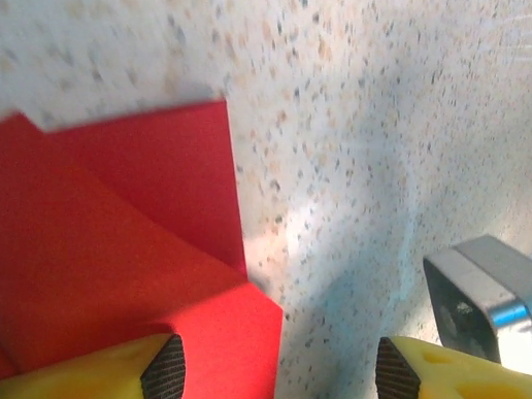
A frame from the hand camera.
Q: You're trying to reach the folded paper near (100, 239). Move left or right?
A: left
